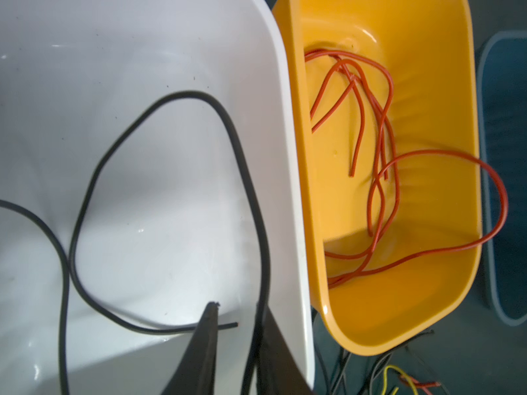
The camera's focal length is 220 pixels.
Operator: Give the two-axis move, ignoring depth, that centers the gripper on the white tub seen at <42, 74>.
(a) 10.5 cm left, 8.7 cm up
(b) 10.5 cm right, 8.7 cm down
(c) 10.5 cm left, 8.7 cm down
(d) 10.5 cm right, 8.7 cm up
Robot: (a) 10.5 cm left, 8.7 cm up
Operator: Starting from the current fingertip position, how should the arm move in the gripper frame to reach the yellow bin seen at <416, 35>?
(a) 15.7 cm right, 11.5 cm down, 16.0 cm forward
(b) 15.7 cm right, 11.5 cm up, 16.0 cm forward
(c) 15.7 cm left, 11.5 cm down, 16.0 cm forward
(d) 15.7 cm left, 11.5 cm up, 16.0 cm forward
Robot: (b) 15.7 cm right, 11.5 cm up, 16.0 cm forward
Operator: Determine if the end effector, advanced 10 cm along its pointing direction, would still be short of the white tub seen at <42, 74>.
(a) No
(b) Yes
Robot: (a) No
